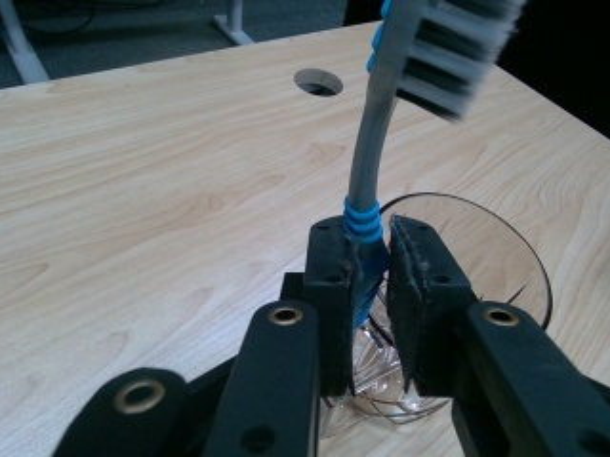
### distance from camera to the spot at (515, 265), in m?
0.179

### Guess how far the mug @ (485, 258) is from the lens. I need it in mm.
194

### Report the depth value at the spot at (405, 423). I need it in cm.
21.5

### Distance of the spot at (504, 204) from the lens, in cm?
33.9

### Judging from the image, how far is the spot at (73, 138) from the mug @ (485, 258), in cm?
29.0

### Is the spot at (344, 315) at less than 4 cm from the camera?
Nope

